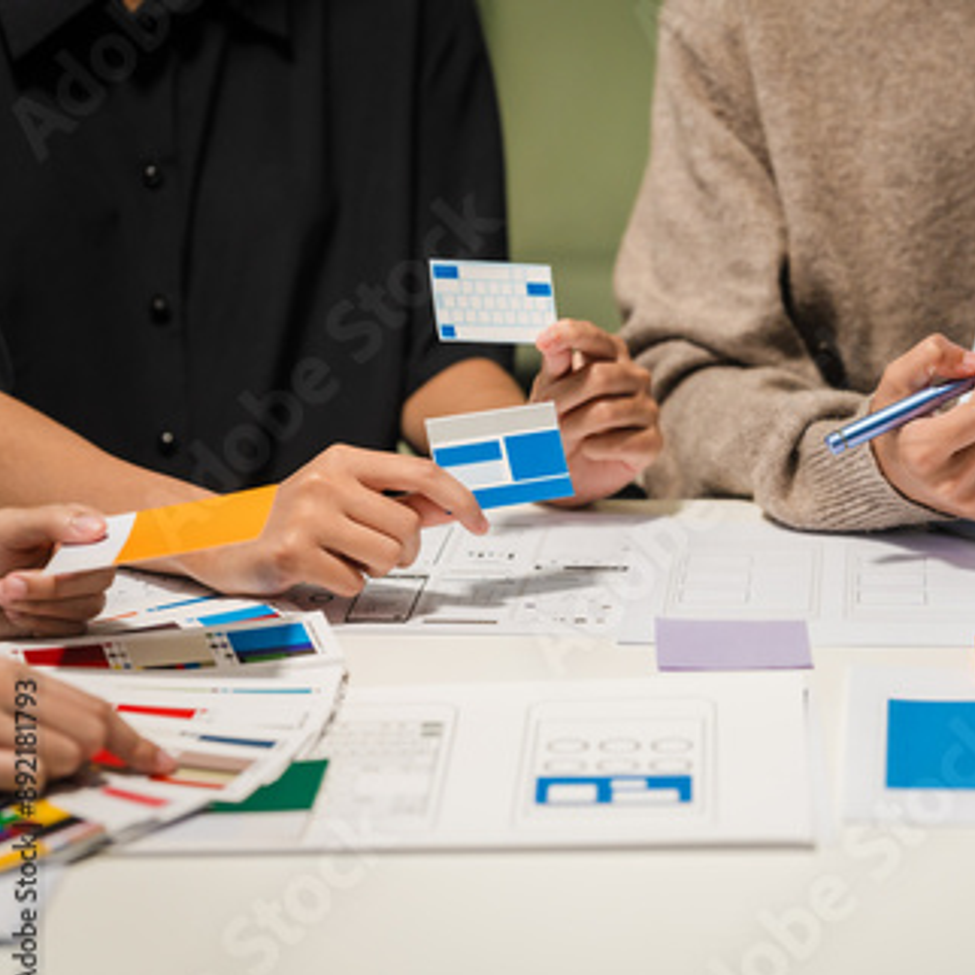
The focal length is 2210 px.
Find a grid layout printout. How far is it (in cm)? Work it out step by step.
Pixel: (549, 770)
Edges: (137, 849), (803, 746)
Size in the image = √((803 − 137)² + (849 − 746)²) = 674 px
Actual size ≈ 25.3 cm
Depth = focal length × actual size ÷ size in the image = 2210 × 25.3 ÷ 674 = 83.0 cm
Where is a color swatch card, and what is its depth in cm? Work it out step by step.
Pixel: (192, 649)
Edges: (1, 649), (334, 643)
Size in the image = √((334 − 1)² + (649 − 643)²) = 333 px
Actual size ≈ 13.6 cm
Depth = focal length × actual size ÷ size in the image = 2210 × 13.6 ÷ 333 = 90.3 cm
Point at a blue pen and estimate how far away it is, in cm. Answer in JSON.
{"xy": [967, 386], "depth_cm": 98.4}
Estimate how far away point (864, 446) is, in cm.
101.3
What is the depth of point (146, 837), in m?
0.795
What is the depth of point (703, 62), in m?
1.172
